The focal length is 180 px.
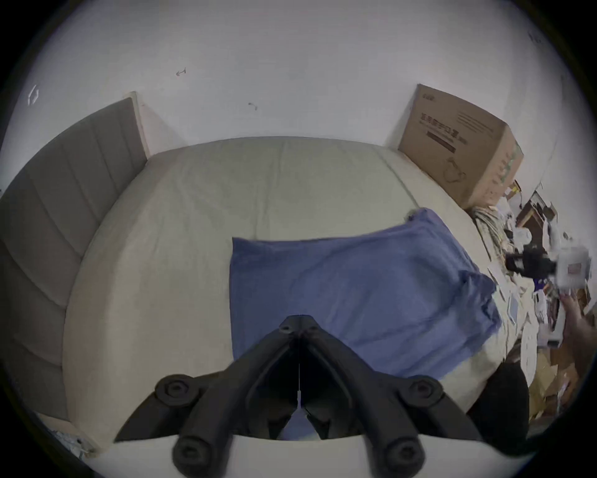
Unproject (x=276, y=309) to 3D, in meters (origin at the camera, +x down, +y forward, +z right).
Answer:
(0.111, 0.266, -0.036)

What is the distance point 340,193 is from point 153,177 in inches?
27.33

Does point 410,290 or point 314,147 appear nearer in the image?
point 410,290

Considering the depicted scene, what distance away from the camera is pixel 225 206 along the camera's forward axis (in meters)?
0.411

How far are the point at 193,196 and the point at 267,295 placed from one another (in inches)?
14.11

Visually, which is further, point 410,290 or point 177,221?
point 177,221

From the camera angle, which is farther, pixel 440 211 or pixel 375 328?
pixel 440 211

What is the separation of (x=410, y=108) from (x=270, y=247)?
118.2 centimetres

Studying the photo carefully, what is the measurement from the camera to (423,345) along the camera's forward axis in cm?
22.7

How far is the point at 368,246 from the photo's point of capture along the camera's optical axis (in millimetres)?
371

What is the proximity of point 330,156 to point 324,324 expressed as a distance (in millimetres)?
639

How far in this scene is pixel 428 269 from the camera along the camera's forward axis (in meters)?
0.343

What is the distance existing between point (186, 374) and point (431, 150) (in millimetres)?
1260

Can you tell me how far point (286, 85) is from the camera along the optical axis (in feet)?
1.983

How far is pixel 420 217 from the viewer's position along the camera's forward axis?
17.61 inches

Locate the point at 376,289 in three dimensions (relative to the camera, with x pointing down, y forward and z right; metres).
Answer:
(0.094, 0.304, 0.147)

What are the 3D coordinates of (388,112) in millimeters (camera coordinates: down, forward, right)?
(-741, 766, 524)

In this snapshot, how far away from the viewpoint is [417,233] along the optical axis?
40.6cm

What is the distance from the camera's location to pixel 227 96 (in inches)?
23.07

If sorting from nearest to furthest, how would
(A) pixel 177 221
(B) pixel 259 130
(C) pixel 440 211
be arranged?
(A) pixel 177 221
(C) pixel 440 211
(B) pixel 259 130

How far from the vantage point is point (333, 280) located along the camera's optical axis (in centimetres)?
31.0

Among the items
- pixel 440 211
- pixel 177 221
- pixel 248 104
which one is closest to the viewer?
pixel 177 221

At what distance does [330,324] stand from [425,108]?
1186 mm
